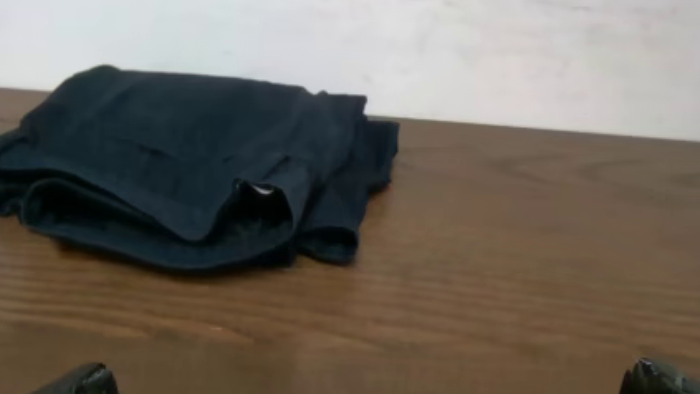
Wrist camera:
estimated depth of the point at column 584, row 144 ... 59.3 centimeters
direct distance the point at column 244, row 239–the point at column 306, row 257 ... 4.9 centimeters
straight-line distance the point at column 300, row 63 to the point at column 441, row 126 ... 17.0 centimeters
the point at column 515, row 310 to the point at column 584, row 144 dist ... 31.3 centimeters
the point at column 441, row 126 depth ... 60.3 centimeters
